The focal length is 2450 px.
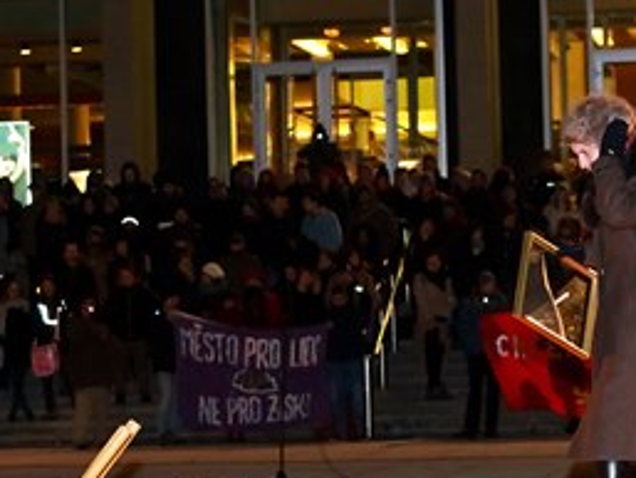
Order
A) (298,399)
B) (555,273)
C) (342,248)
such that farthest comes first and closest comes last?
1. (342,248)
2. (298,399)
3. (555,273)

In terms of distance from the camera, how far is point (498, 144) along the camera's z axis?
3709 centimetres

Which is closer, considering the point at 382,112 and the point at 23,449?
the point at 23,449

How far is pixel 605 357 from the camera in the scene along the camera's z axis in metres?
10.4

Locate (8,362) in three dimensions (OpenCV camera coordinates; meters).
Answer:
(-3.37, 1.35, 26.99)

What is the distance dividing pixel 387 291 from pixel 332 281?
2.35 metres

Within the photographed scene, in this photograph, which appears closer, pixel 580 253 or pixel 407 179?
pixel 580 253

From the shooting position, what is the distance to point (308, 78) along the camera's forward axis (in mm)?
38989

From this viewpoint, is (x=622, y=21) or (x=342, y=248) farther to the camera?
(x=622, y=21)

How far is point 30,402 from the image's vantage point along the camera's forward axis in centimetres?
2793

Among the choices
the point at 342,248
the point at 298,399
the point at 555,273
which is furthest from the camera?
the point at 342,248

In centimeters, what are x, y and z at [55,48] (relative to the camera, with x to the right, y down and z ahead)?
(-419, -305, 3960)

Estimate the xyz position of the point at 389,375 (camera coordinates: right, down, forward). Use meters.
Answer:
(0.81, 1.54, 27.76)

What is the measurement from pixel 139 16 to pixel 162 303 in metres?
13.0

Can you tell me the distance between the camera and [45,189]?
3144 cm

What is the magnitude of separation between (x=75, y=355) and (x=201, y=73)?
14.3 metres

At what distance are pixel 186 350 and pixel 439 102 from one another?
15813 millimetres

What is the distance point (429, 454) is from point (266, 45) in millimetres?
17540

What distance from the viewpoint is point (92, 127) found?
38948 mm

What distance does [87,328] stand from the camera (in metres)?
25.2

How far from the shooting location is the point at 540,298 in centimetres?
1115

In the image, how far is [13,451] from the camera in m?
25.4

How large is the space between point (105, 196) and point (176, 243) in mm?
2369
